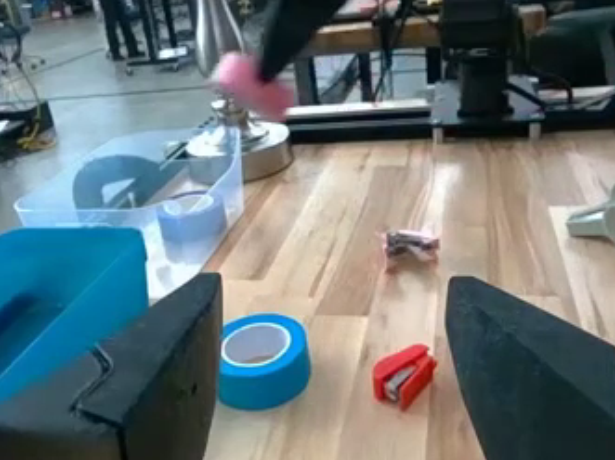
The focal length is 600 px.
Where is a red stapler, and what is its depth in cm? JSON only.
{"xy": [404, 370], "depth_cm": 34.9}
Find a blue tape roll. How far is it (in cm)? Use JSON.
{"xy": [264, 340], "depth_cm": 37.9}
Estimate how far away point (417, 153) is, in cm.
72.0
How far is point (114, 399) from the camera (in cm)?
6.3
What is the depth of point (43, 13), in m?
5.312
